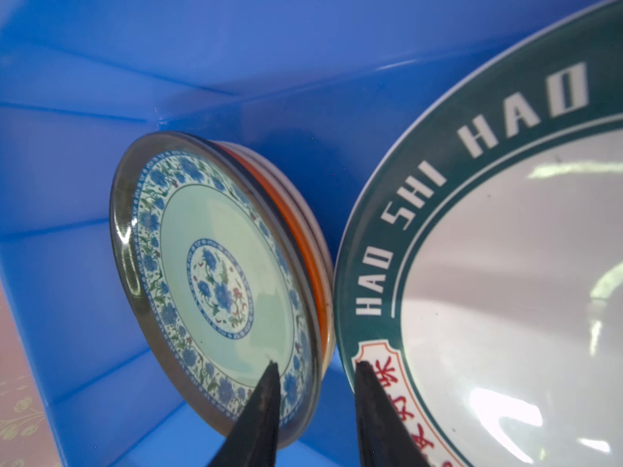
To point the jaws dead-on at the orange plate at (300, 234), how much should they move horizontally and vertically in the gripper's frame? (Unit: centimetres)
0.5 to the left; 3.6 up
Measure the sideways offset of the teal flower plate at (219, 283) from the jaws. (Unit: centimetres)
5.0 to the left
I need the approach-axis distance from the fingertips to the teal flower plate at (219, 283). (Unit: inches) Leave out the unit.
2.1
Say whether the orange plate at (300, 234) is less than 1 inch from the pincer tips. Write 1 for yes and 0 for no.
0
